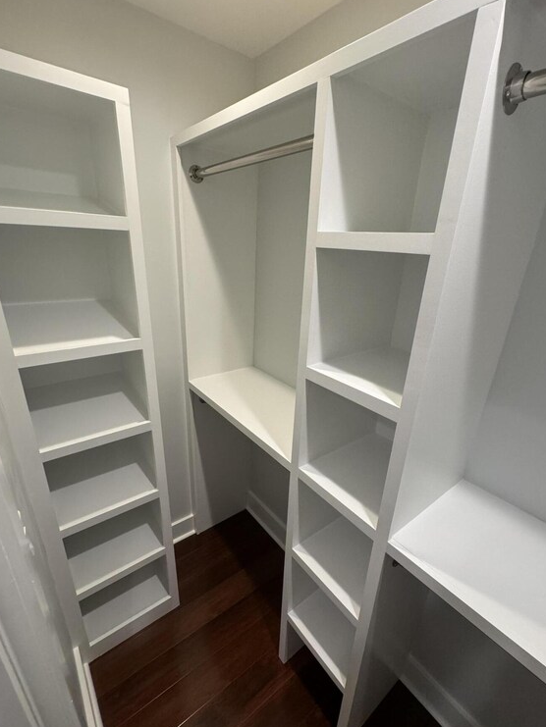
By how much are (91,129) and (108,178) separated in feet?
0.65

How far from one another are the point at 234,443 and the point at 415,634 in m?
1.20

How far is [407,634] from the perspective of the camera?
1.17 m

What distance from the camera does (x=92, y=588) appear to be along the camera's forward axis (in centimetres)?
131

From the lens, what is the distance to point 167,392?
1657 mm

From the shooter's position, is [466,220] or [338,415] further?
[338,415]

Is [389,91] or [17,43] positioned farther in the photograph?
[17,43]

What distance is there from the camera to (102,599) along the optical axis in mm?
1499

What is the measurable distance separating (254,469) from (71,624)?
43.3 inches

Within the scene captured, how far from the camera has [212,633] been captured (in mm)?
1472

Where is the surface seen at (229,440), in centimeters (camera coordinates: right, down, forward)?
(-25, 44, 193)

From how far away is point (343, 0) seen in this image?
3.45ft

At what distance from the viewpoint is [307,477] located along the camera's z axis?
1.00 metres

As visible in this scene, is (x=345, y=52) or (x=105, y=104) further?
(x=105, y=104)

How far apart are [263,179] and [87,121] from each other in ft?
2.21

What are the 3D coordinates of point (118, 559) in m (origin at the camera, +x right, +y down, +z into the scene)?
(-0.65, 0.83, 1.41)

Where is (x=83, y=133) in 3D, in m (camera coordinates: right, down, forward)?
(-0.64, -0.78, 1.20)

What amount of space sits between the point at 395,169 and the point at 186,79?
37.9 inches

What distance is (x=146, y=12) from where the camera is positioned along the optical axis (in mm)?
1182

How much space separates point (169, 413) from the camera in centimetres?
169

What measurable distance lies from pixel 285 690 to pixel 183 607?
0.58 metres

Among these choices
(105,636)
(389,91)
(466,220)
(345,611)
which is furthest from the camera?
(105,636)

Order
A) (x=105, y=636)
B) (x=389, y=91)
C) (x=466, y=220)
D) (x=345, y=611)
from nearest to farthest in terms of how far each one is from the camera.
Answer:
(x=466, y=220) → (x=389, y=91) → (x=345, y=611) → (x=105, y=636)
